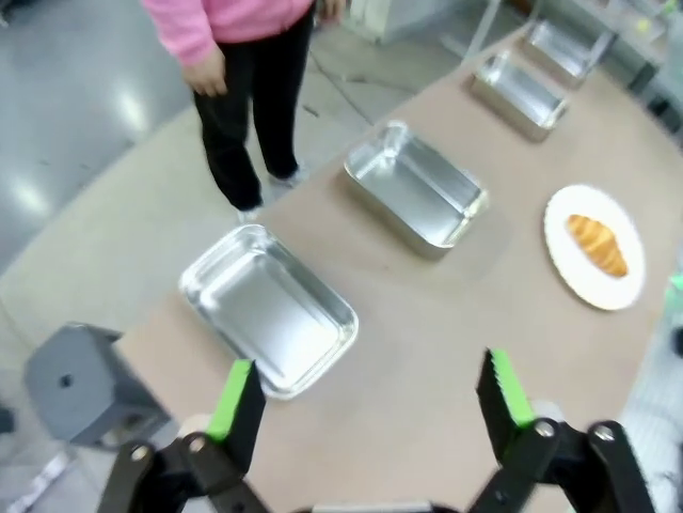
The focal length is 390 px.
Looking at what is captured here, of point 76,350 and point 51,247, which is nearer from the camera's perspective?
point 76,350

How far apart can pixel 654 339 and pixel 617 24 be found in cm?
122.7

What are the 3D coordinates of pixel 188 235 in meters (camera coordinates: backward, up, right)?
(-1.472, 0.106, -0.614)

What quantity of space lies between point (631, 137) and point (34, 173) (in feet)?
7.809

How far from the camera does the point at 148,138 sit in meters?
1.629

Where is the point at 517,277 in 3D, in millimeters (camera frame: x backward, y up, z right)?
(-523, -22, 255)

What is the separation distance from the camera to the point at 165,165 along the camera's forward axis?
5.195 feet

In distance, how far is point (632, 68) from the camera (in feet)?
7.426

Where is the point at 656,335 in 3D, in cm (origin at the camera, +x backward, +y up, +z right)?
(-67.0, -16.8, 72.8)

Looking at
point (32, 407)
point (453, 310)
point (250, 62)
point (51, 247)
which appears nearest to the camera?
point (453, 310)

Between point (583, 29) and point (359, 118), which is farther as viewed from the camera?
point (583, 29)

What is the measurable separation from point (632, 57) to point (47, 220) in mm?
4115

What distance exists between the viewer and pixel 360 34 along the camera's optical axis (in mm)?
2039

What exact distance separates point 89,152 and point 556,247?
6.392ft

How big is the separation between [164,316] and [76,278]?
1.269 meters

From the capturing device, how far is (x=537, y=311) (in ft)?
1.660

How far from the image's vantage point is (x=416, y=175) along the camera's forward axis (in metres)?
0.555

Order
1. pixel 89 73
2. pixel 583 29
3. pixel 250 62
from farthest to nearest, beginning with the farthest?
pixel 583 29 → pixel 89 73 → pixel 250 62

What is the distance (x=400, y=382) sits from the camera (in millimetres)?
451

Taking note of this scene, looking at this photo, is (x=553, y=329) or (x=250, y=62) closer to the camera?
(x=553, y=329)

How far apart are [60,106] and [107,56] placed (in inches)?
16.16

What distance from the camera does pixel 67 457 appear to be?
1.022m

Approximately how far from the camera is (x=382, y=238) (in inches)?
20.54
